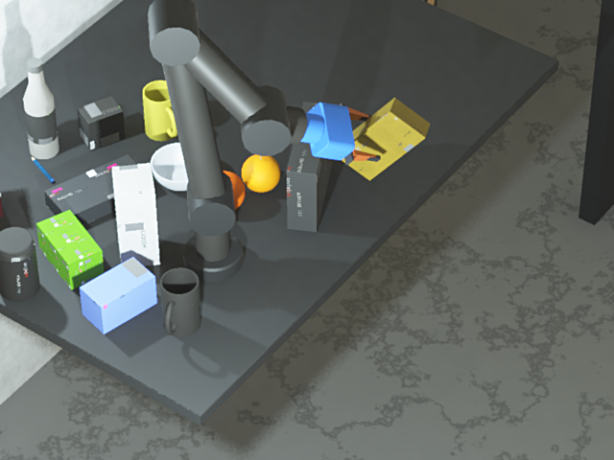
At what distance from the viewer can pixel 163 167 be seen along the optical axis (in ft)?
15.173

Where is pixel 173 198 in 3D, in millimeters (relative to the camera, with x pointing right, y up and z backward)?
(-267, 62, -4582)

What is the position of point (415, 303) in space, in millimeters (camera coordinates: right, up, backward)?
(266, -179, -5613)

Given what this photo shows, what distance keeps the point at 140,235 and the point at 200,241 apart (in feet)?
0.383

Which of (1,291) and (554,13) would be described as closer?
(1,291)

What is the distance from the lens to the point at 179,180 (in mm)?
4614

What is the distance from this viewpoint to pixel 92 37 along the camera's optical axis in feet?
16.224

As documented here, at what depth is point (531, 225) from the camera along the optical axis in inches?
228.59

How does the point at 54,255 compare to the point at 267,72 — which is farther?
the point at 267,72

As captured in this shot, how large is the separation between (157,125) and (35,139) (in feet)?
0.821

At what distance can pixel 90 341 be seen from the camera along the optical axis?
14.120 feet

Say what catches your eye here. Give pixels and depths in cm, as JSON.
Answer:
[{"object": "jar", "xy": [18, 264], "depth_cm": 430.3}]

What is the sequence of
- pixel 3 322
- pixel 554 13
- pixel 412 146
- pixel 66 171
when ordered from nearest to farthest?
1. pixel 412 146
2. pixel 66 171
3. pixel 3 322
4. pixel 554 13

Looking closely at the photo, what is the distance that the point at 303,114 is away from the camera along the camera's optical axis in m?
4.144

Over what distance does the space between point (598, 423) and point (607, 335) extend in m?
0.281

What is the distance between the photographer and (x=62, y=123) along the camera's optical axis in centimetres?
474.7

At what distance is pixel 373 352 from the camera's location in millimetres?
5497

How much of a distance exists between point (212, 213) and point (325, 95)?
1.990 feet
